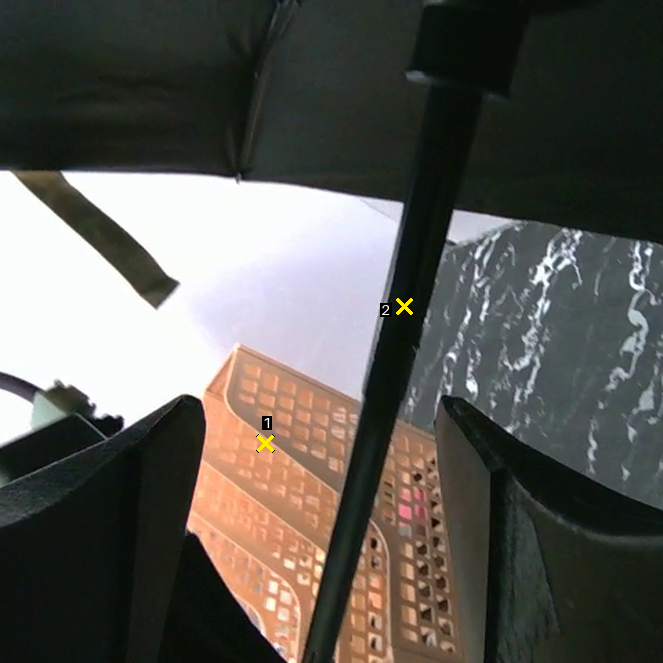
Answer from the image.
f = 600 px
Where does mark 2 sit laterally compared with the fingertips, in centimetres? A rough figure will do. Right: 2 centimetres.
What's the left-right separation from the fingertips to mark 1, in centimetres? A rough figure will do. Left: 7 centimetres.
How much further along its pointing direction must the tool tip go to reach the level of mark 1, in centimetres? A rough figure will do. About 20 centimetres.
